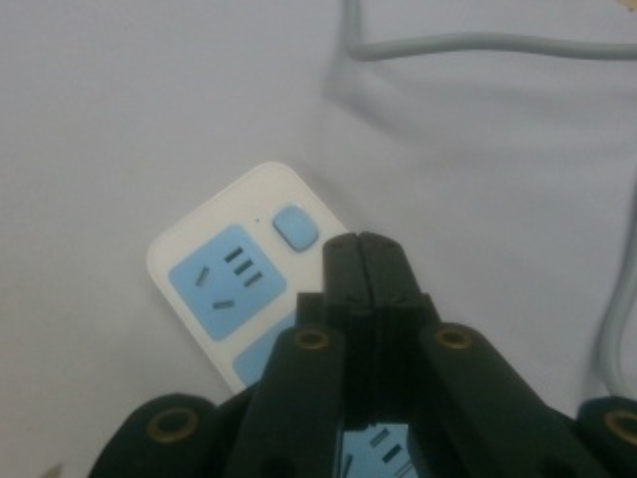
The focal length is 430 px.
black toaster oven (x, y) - No black toaster oven in view.
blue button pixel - 293,226
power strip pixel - 227,269
